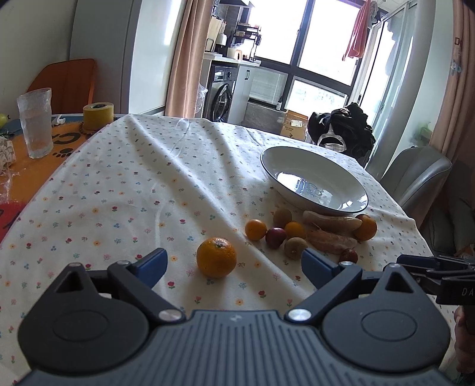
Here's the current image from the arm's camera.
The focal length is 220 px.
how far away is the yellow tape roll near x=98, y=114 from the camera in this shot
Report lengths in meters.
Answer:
0.417 meters
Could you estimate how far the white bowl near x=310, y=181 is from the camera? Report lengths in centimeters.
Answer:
41.5 centimeters
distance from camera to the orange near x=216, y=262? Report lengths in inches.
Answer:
7.8 inches
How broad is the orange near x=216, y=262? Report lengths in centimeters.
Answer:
3.8 centimeters
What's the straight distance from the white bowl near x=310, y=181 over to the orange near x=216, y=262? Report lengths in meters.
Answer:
0.288 meters
